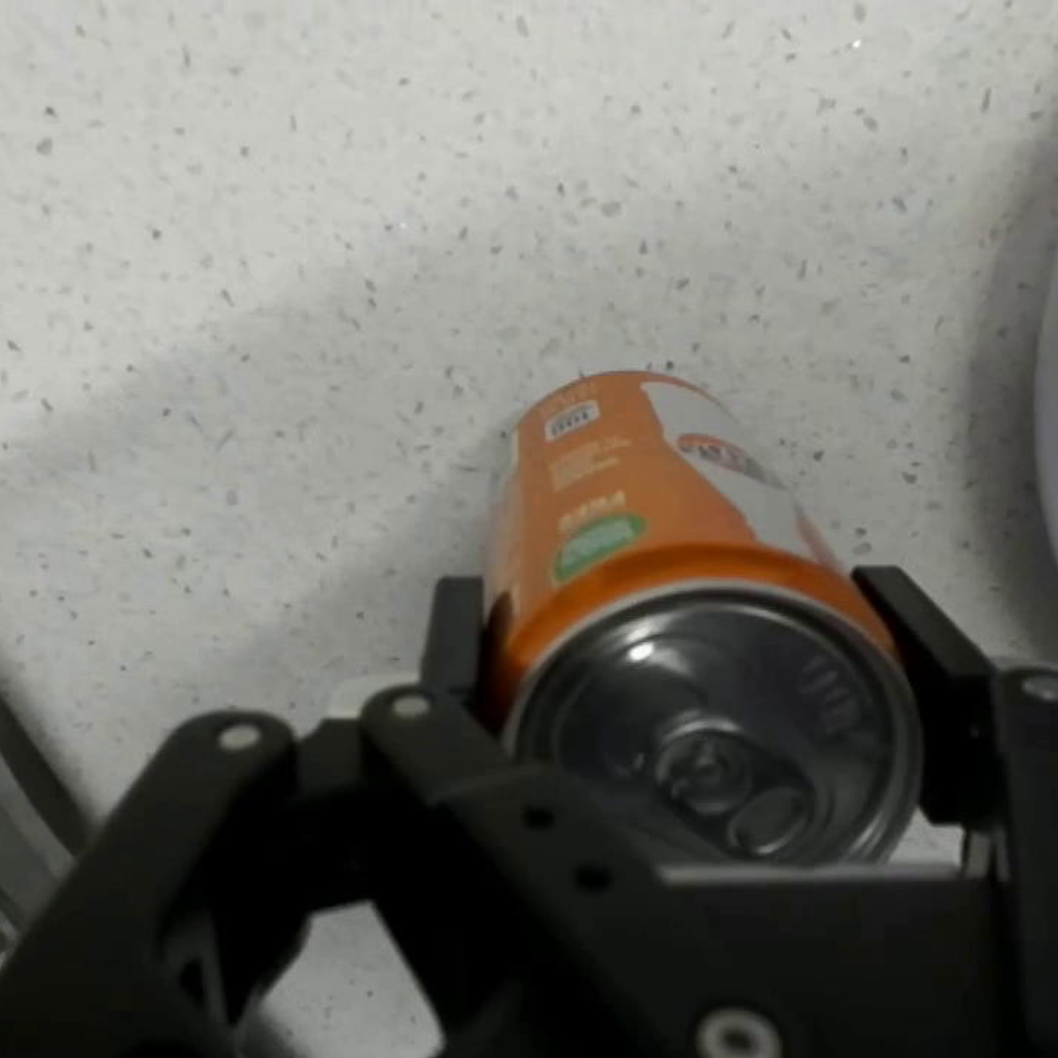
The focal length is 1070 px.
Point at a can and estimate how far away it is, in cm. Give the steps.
Pixel: (692, 663)
Opposite edges: (490, 610), (882, 624)
Span in pixels = sqrt((882 - 490)**2 + (624 - 610)**2) = 392 px
Real span ~ 5.3 cm
Distance = focal length * real span / span in pixels = 1070 * 5.3 / 392 = 14.5 cm
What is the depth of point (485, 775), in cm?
10.1
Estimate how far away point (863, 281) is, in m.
0.218
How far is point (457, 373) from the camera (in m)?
0.232
